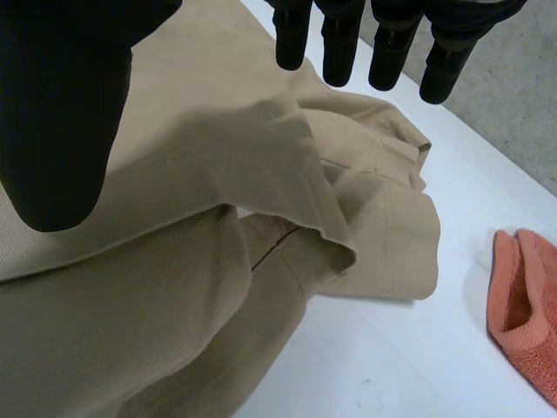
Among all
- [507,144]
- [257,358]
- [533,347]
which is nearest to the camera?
[257,358]

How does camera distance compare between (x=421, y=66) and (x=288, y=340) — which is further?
(x=421, y=66)

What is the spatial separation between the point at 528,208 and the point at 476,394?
14.47 inches

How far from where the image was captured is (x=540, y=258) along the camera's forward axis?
318 mm

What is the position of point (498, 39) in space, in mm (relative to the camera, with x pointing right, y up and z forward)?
(361, 269, 549)

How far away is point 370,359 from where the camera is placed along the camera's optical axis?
19.1 centimetres

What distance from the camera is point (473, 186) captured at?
0.42 m

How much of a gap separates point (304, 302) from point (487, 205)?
1.064 ft

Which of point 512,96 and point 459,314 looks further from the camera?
point 512,96

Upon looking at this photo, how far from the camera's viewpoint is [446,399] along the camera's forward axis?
0.20 meters

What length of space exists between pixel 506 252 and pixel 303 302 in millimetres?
250

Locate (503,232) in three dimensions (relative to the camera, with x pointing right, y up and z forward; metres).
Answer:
(0.238, -0.028, 0.355)

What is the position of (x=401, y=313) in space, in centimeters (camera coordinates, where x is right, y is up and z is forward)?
(8.3, -7.1, 22.4)

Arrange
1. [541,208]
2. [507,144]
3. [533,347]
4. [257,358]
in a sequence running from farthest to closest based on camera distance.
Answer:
[507,144] → [541,208] → [533,347] → [257,358]

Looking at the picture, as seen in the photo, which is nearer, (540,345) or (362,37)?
(540,345)

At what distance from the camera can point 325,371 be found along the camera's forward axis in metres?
0.17

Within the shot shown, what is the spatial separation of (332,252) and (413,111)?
0.40 m

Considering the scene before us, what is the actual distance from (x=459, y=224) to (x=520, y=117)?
1.211 ft

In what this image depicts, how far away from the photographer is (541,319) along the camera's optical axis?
246 mm

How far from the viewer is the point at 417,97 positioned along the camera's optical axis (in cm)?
58.9

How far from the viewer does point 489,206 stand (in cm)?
40.5

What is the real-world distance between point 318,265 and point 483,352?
14.1 centimetres

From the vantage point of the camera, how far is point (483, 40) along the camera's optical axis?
559mm
